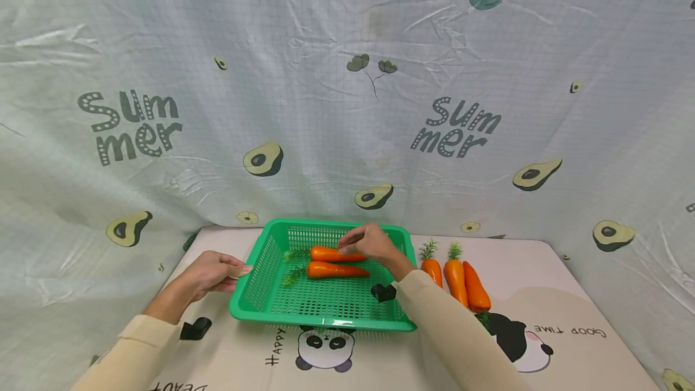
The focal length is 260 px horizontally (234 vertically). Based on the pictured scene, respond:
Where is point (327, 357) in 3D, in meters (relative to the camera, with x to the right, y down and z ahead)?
(-0.043, 0.335, 0.485)

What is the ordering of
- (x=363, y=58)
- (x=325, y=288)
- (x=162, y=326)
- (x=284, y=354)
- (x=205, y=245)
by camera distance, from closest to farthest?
(x=162, y=326) < (x=363, y=58) < (x=284, y=354) < (x=325, y=288) < (x=205, y=245)

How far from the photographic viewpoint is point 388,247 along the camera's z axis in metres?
0.490

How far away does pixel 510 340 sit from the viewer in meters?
0.523

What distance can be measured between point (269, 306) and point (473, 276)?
47.1cm

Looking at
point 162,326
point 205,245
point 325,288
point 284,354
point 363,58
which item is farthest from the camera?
point 205,245

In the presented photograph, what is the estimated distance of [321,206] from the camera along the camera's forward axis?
654 mm

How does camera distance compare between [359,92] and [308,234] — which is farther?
[308,234]

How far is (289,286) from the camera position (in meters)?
0.586

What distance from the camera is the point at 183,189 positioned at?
1.841 ft

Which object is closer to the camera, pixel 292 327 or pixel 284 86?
pixel 284 86

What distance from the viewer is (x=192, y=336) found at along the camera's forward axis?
0.406 m

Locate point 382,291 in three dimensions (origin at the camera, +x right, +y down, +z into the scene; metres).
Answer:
(0.059, 0.194, 0.476)

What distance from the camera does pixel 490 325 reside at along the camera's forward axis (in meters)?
0.544

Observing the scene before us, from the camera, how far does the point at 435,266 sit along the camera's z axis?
0.625 m

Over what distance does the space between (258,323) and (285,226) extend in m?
0.234

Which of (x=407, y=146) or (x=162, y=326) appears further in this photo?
(x=407, y=146)

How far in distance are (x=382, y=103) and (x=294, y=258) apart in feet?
1.448

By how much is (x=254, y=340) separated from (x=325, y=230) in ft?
0.936

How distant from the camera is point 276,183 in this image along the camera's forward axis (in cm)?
61.1

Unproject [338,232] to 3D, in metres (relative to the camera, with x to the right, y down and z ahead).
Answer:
(-0.029, 0.102, 0.650)

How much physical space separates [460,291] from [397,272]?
0.224m

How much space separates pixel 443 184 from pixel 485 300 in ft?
0.967
